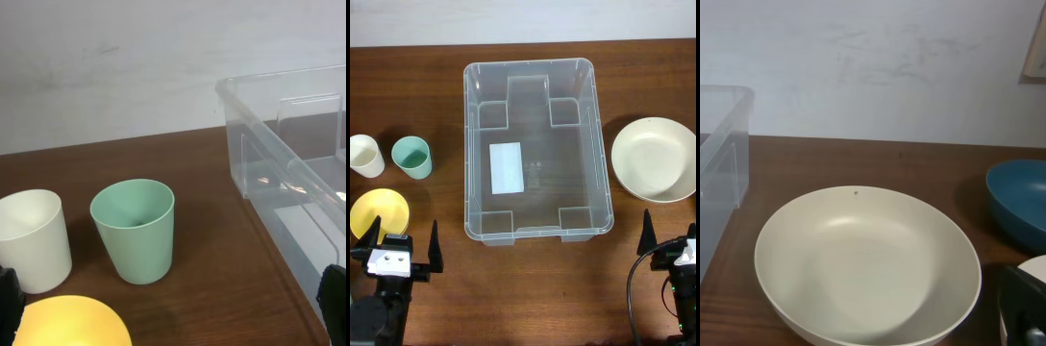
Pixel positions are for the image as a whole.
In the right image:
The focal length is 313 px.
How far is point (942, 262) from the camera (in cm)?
31.3
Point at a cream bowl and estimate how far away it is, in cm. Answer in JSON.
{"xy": [865, 259], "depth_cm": 34.0}
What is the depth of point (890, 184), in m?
0.481
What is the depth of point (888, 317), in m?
0.279
